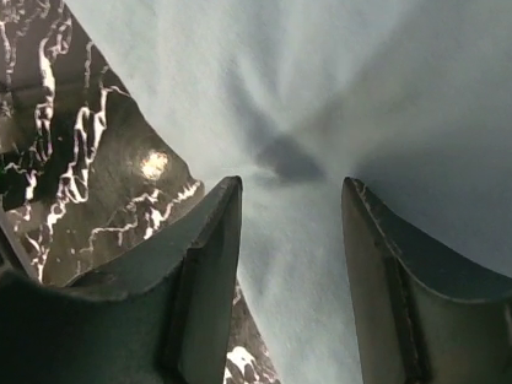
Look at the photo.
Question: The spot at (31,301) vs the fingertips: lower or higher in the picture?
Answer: Lower.

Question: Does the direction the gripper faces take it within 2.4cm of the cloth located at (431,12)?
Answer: Nope.

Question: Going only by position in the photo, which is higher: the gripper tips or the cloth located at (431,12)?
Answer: The cloth located at (431,12).

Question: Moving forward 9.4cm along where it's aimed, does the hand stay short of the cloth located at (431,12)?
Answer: Nope.

